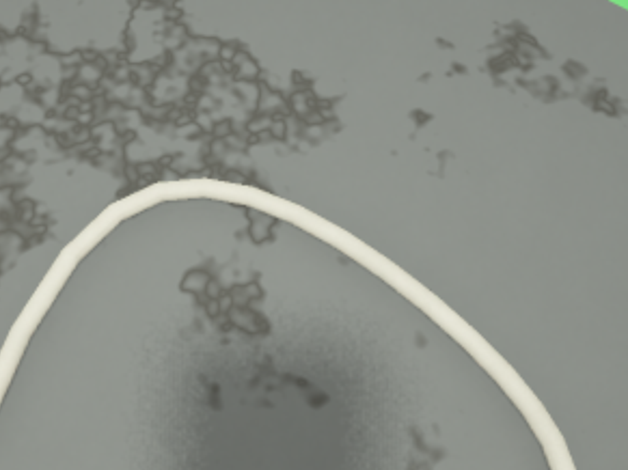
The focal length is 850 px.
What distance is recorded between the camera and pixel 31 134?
0.916 ft

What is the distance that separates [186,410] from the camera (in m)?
0.245

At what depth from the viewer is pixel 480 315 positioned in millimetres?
267

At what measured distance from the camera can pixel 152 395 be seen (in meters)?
0.245

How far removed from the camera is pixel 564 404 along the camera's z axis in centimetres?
25.7

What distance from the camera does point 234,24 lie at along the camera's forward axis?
0.308 meters

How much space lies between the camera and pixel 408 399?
0.830 feet

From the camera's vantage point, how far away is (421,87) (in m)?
0.303
